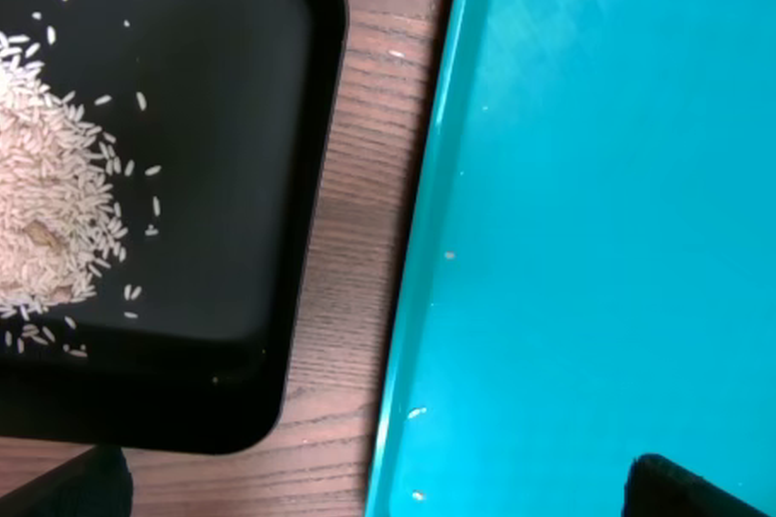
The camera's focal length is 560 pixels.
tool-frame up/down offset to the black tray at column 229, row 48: 5.9 cm up.
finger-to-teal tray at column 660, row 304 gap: 21.5 cm.
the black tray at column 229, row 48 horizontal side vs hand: Left.
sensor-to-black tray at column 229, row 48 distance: 19.9 cm.
